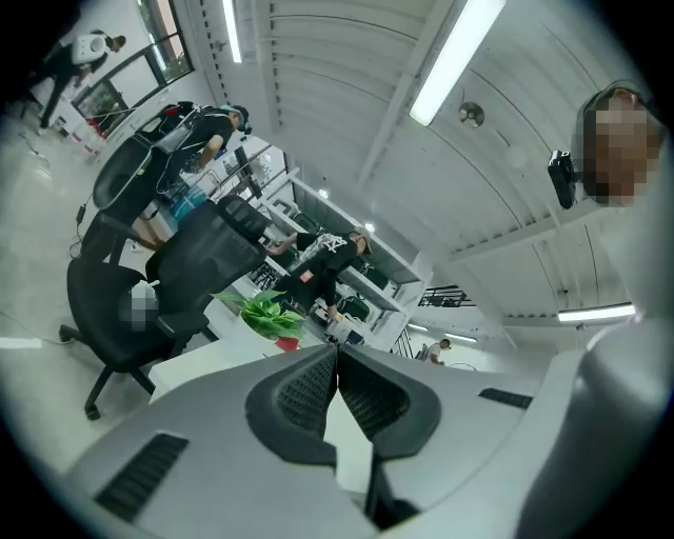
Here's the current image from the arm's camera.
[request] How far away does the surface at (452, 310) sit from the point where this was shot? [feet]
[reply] 13.4
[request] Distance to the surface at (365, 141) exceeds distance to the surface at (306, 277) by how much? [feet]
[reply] 2.6
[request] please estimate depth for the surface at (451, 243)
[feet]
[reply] 7.5
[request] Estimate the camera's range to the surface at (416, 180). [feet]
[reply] 6.1
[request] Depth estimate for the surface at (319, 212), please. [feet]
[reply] 6.3
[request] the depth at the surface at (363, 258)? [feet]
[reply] 5.8
